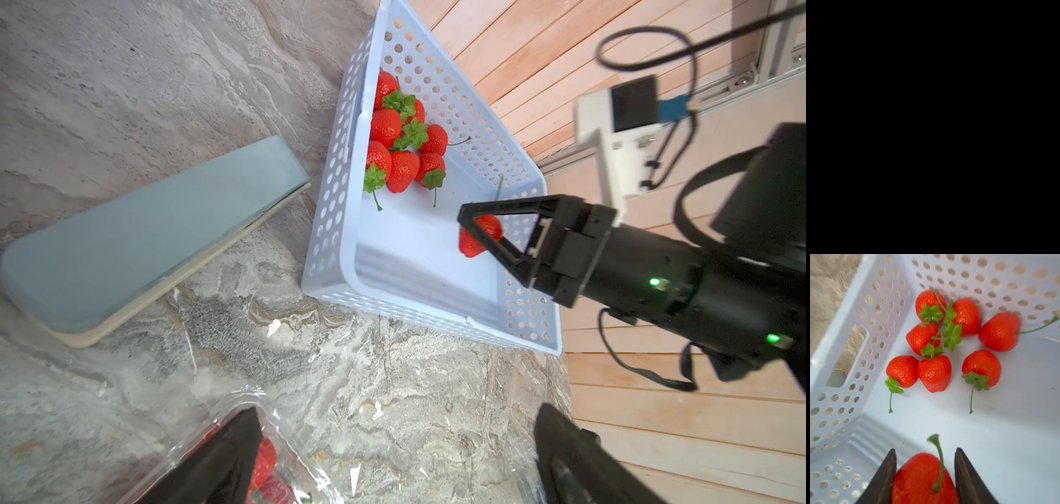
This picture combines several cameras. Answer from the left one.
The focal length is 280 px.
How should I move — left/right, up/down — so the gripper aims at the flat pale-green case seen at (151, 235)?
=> 0.102 meters left, 0.042 meters up
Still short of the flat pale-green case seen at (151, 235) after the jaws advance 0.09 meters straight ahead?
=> No
